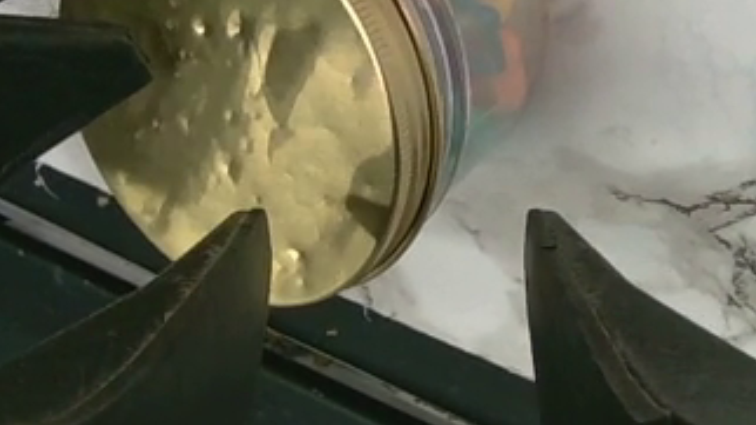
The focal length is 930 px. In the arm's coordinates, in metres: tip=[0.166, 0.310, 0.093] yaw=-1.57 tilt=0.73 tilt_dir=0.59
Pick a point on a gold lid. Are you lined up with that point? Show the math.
Gold lid: pixel (282, 104)
Spot straight below the gripper: (436, 206)
Error right in the image ≈ -0.025 m
Error up in the image ≈ 0.017 m
Image right, in the arm's axes = (cos(yaw), sin(yaw)) = (cos(-1.57), sin(-1.57)) = (0.001, -1.000)
Image up, in the arm's axes = (-sin(yaw), cos(yaw)) = (1.000, 0.001)
Move = error right * image right + error up * image up = -0.025 * (0.001, -1.000) + 0.017 * (1.000, 0.001) = (0.017, 0.025) m
Goal = tip + move = (0.166, 0.310) + (0.017, 0.025) = (0.183, 0.335) m
Length of the move = sqrt(0.017^2 + 0.025^2) = 0.030 m
Lined up (within 0.02 m)? 0.030 >= 0.02, so no
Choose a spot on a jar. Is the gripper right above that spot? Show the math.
Jar: pixel (336, 17)
Spot straight below the gripper: (436, 206)
Error right in the image ≈ -0.012 m
Error up in the image ≈ 0.034 m
Image right, in the arm's axes = (cos(yaw), sin(yaw)) = (cos(-1.57), sin(-1.57)) = (0.001, -1.000)
Image up, in the arm's axes = (-sin(yaw), cos(yaw)) = (1.000, 0.001)
Move = error right * image right + error up * image up = -0.012 * (0.001, -1.000) + 0.034 * (1.000, 0.001) = (0.034, 0.012) m
Goal = tip + move = (0.166, 0.310) + (0.034, 0.012) = (0.200, 0.322) m
Length of the move = sqrt(0.034^2 + 0.012^2) = 0.036 m
Lined up (within 0.02 m)? 0.036 >= 0.02, so no
